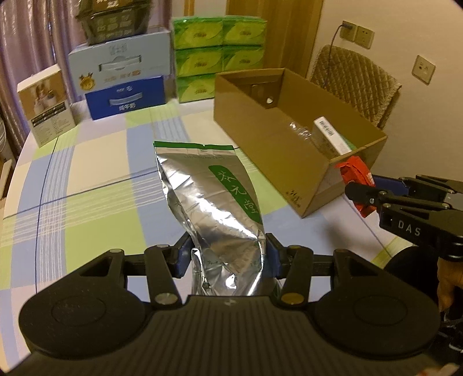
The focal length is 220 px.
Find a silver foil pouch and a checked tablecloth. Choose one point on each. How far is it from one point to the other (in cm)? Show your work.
Silver foil pouch: at (214, 200), depth ~ 13.8 cm
Checked tablecloth: at (95, 179), depth ~ 37.8 cm
Offset in the image plane ~ 26.2 cm
Depth offset = 37.8 - 13.8 = 24.0 cm
Straight-line distance = sqrt(offset in the image plane**2 + depth offset**2) = sqrt(26.2**2 + 24.0**2) = 35.5 cm
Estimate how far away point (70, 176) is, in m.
0.375
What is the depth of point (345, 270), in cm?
7.3
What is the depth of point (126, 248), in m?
0.294
